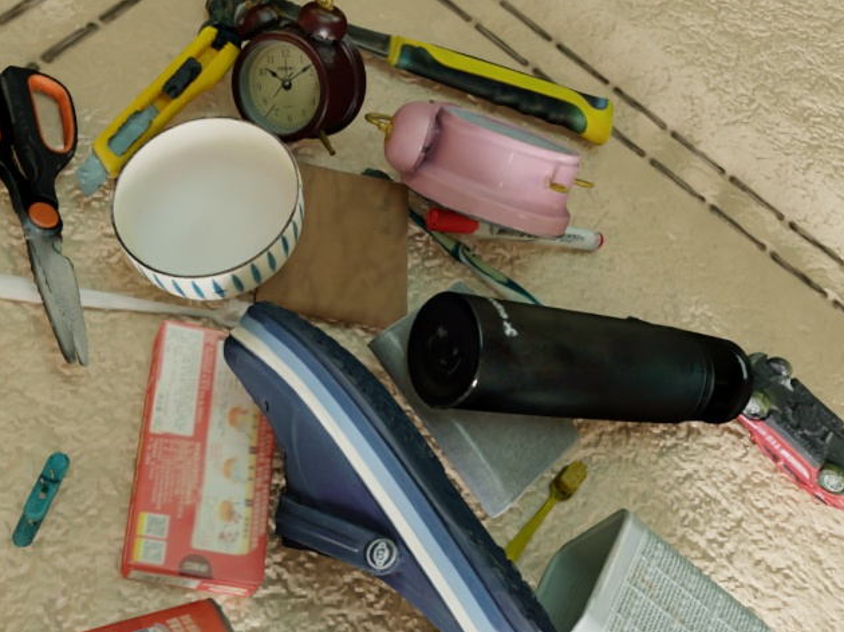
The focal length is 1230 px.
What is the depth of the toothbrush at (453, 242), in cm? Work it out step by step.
Opposite edges: (363, 169), (522, 301)
Real size across the line of sight ≈ 14.3 cm
Apparent size = √((522 − 363)² + (301 − 169)²) = 207 px
Distance = focal length × real size / apparent size = 1230 × 14.3 / 207 = 85.0 cm
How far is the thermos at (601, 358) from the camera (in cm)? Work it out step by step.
Opposite edges: (405, 347), (754, 375)
Real size across the line of sight ≈ 22.1 cm
Apparent size = √((754 − 405)² + (375 − 347)²) = 350 px
Distance = focal length × real size / apparent size = 1230 × 22.1 / 350 = 77.7 cm
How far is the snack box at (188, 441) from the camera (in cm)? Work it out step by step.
Opposite edges: (223, 331), (185, 588)
Real size across the line of sight ≈ 14.9 cm
Apparent size = √((223 − 185)² + (588 − 331)²) = 260 px
Distance = focal length × real size / apparent size = 1230 × 14.9 / 260 = 70.5 cm
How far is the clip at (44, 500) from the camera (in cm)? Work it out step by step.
Opposite edges: (62, 452), (18, 546)
Real size across the line of sight ≈ 5.6 cm
Apparent size = √((62 − 18)² + (546 − 452)²) = 104 px
Distance = focal length × real size / apparent size = 1230 × 5.6 / 104 = 66.2 cm
